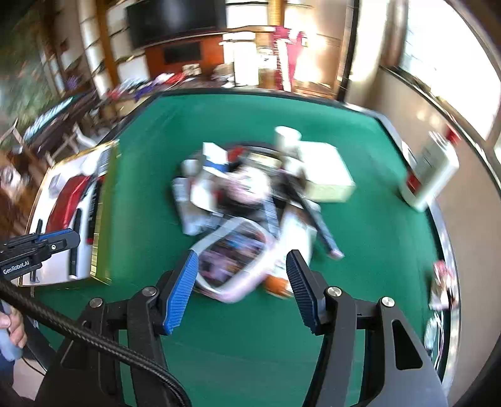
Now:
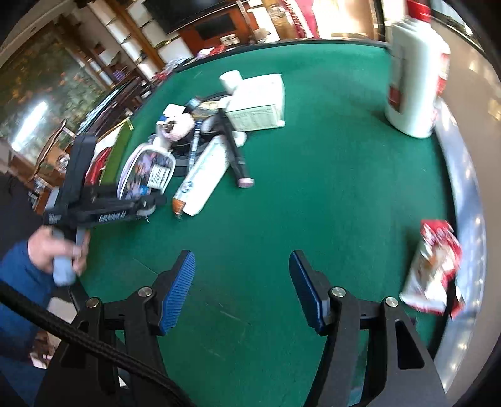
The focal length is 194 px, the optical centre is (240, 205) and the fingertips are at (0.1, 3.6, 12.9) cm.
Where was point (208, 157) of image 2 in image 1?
[293, 225]
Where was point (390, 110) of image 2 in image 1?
[405, 191]
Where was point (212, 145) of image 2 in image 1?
[290, 212]
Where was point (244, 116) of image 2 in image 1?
[330, 191]
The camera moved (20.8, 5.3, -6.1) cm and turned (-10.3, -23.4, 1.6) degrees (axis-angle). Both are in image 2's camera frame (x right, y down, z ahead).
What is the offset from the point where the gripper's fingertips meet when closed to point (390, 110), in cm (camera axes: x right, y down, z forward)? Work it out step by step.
Match in image 1: (405, 191)
Lens distortion: too large to triangulate
Estimated depth ≈ 17.8 cm
Right of the camera ≈ 20.2 cm
Down from the camera ≈ -12.6 cm
Offset = (right, down, depth) - fingertips = (20.2, -12.6, 17.8) - (0.1, 3.6, 12.9) = (20.1, -16.2, 4.9) cm
Between the fingers? no
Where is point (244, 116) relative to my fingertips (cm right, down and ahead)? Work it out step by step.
Match in image 1: (330, 191)
Lens distortion: small
With the camera's turn undone = (330, 191) rotated by (10.3, 23.4, -1.6) degrees = (464, 137)
Shift in x = 464 - 244 = 220 px
Pixels from centre = 464 - 240 = 224 px
Depth = (focal length × move right - pixels from centre × move ahead) / shift = (194 × 20.8 - 224 × (-6.1)) / 220 = (4035.2 - (-1366.4)) / 220 = 5401.6 / 220 = 24.6 cm
Right of the camera ≈ 0.5 cm
Down from the camera ≈ -12.1 cm
Offset = (right, down, depth) - fingertips = (0.5, -12.1, 24.6) - (0.1, 3.6, 12.9) = (0.4, -15.7, 11.7) cm
Between the fingers? no
